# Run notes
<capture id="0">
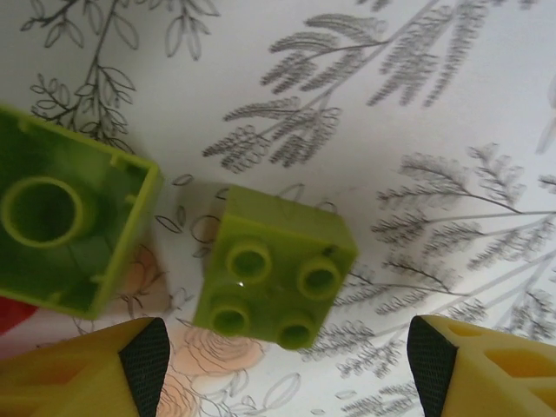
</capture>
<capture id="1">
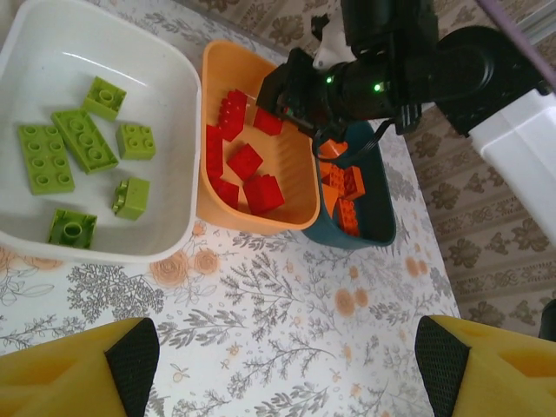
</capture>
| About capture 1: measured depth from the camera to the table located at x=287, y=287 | 17 inches |
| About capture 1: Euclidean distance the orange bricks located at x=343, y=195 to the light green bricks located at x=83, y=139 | 15 inches |
